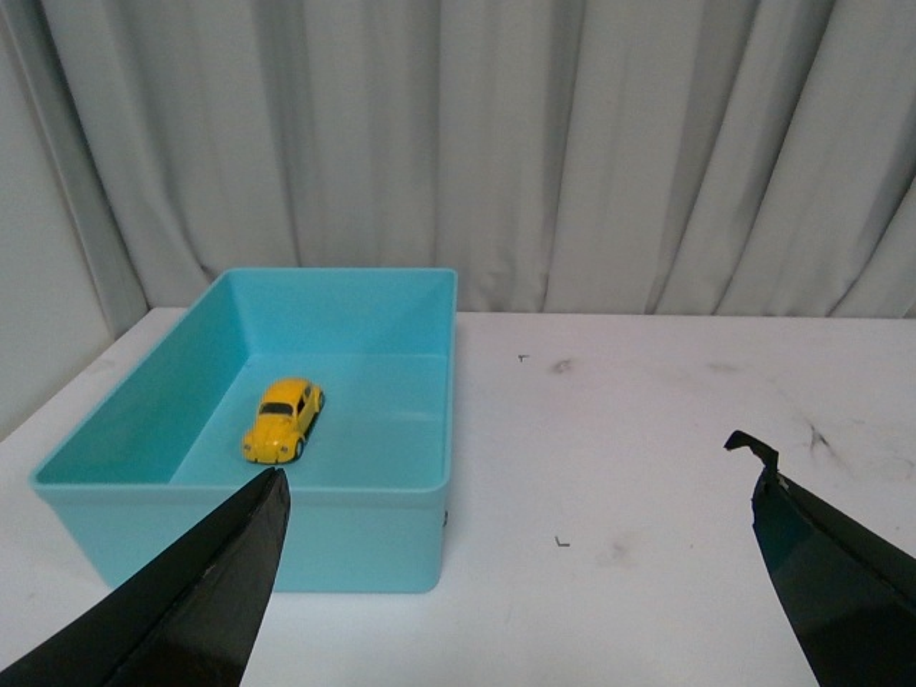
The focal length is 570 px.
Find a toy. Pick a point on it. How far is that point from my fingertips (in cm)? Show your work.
Where the fingertips would meet: at (507, 472), depth ≈ 10.2 cm
Toy: at (291, 404), depth ≈ 46.8 cm
Ahead = object depth - fingertip depth = 46.8 - 10.2 = 36.6 cm
Right of the fingertips ≈ -14.5 cm
Down from the fingertips ≈ 2.2 cm
Distance = √(ahead² + right² + down²) = √(36.6² + (-14.5)² + 2.2²) = 39.4 cm
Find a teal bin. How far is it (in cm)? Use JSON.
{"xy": [153, 458], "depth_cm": 43.1}
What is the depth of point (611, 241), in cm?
62.7
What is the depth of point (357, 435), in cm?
50.1
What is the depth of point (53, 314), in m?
0.565
